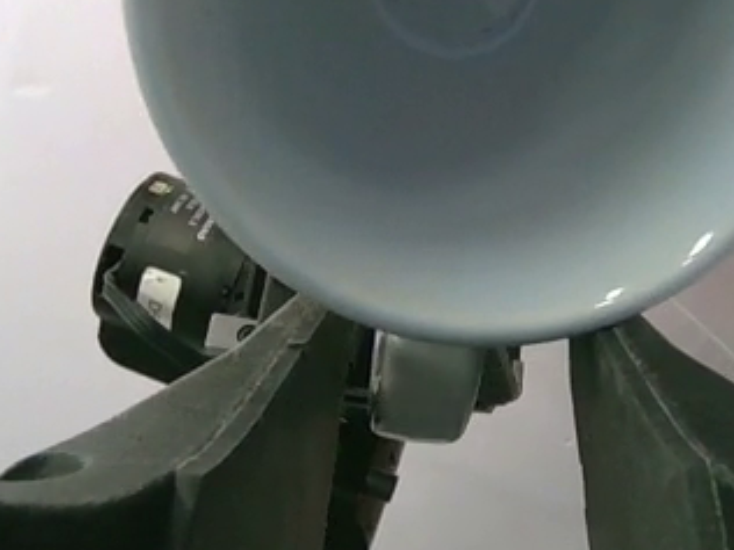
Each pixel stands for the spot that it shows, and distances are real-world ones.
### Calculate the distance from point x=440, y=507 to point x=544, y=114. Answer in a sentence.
Point x=544, y=114 lies at a distance from point x=440, y=507 of about 71.9 centimetres.

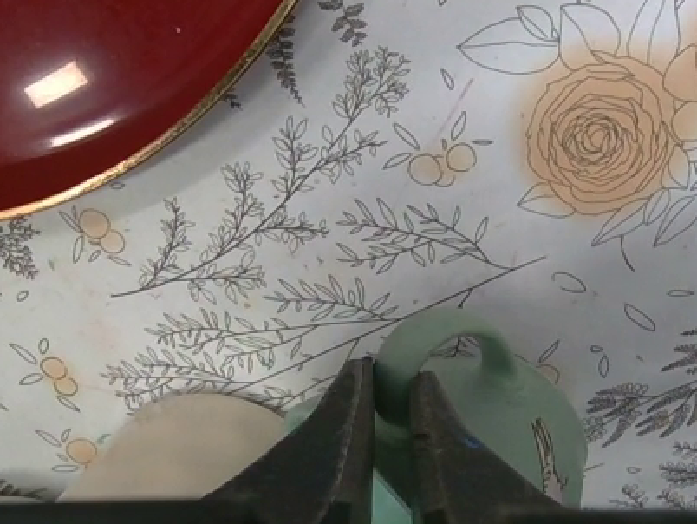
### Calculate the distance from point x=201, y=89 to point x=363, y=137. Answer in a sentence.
Point x=363, y=137 lies at a distance from point x=201, y=89 of about 4.6 centimetres.

